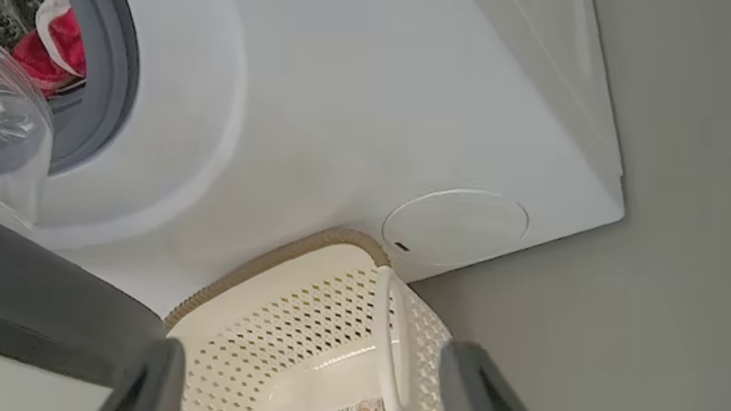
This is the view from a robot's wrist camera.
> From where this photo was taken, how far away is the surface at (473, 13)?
33.4 centimetres.
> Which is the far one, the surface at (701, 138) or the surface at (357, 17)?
The surface at (701, 138).
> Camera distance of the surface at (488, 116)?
38.6 centimetres.
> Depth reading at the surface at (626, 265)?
54.0 centimetres.
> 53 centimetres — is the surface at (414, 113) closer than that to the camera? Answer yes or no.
Yes.
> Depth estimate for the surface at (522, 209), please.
45.2 centimetres.
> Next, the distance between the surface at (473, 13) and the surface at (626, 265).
29.4 centimetres.
